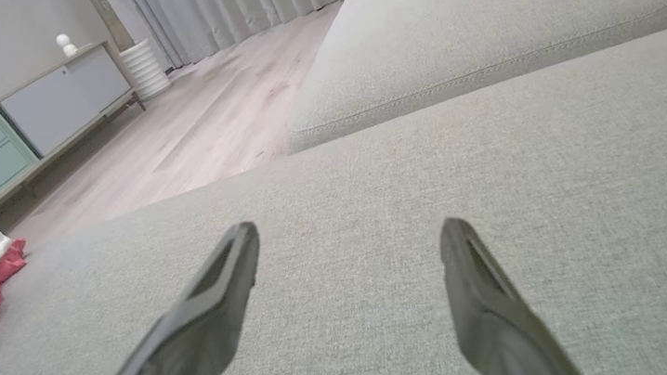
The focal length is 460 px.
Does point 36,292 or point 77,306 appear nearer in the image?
point 77,306

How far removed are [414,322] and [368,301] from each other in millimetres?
31

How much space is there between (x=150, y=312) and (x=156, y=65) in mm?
3432

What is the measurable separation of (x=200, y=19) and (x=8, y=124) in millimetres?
2049

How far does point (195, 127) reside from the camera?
2225 millimetres

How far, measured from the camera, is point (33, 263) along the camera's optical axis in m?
0.528

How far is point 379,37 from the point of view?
0.719 meters

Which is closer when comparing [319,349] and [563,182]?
[319,349]

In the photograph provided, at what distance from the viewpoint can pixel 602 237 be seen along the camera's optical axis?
20.8 centimetres

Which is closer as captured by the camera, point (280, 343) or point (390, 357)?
point (390, 357)

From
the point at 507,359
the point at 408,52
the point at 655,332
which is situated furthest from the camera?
the point at 408,52

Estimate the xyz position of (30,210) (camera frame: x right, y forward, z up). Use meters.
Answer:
(-1.473, 2.228, -0.111)

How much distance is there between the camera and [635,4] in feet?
1.670

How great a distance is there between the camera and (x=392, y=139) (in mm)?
389

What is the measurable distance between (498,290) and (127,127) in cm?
312.3

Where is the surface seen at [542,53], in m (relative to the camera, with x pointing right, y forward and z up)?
(0.245, 0.533, 0.158)

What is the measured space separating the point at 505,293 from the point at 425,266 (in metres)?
0.158

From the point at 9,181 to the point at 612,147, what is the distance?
8.125 ft

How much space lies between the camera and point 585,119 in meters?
0.290

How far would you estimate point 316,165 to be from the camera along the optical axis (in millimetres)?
406

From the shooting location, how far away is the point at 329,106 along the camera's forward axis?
63.5 centimetres

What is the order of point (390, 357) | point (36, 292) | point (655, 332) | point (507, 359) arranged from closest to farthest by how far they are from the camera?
point (507, 359), point (655, 332), point (390, 357), point (36, 292)

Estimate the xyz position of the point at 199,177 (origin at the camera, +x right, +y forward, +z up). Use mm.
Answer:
(-477, 1639, 34)
